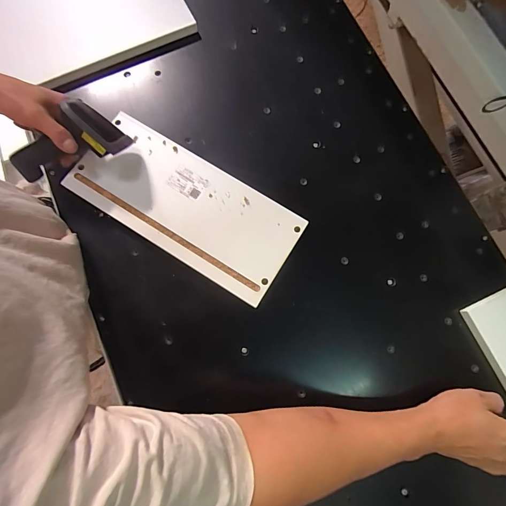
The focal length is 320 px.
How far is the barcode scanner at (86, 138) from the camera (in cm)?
45.5
